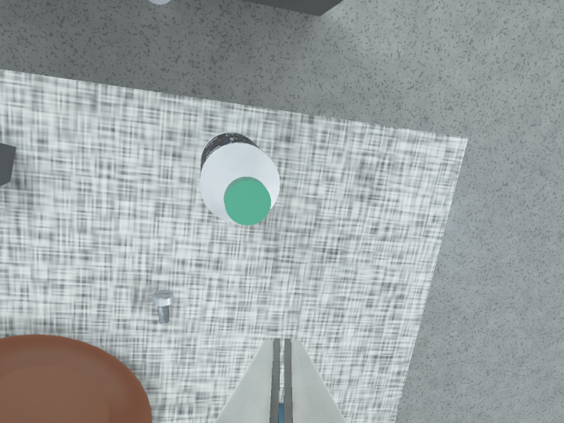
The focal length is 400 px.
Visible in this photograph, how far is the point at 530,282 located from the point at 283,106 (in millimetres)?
1248

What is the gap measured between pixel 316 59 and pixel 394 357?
95.4cm

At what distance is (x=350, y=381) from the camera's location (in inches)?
20.98

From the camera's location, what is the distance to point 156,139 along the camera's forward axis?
0.401 m

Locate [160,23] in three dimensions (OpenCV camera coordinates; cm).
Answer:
(-34.2, -52.9, 111.2)

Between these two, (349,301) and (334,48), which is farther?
(334,48)

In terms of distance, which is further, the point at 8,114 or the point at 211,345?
the point at 211,345

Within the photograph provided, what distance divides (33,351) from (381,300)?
40.5 cm

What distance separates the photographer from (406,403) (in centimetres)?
167.6

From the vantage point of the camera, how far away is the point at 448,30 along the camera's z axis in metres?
1.270

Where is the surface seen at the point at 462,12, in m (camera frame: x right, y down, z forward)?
(0.576, -0.634, 1.264)

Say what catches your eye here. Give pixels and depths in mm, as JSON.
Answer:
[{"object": "bolt", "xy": [163, 304], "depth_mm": 428}, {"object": "plate", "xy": [66, 383], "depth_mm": 452}, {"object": "bottle", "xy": [238, 169], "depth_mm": 275}]

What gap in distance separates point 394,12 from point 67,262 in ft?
3.918

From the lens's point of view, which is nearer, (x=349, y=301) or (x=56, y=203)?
(x=56, y=203)

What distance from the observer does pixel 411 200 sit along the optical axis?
18.69 inches

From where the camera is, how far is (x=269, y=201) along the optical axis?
25.7 centimetres

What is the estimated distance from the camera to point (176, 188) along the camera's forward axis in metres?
0.419

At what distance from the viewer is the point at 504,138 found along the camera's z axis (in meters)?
1.415
